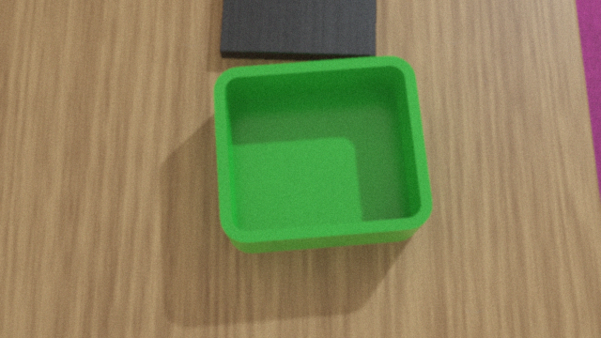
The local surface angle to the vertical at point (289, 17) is 90 deg.
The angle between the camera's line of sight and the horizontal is 75 deg.
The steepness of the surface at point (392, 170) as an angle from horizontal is 0 deg.
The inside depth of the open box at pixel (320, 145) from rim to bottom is 3.4 cm.
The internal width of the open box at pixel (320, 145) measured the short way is 8.5 cm.
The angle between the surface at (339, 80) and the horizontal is 90 deg.
